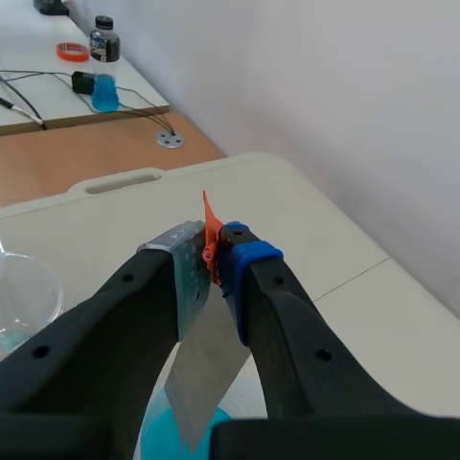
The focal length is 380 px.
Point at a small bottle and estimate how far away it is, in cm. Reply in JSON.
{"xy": [103, 38], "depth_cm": 84.6}
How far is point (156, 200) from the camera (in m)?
0.49
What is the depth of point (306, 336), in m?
0.07
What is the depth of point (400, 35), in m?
0.56
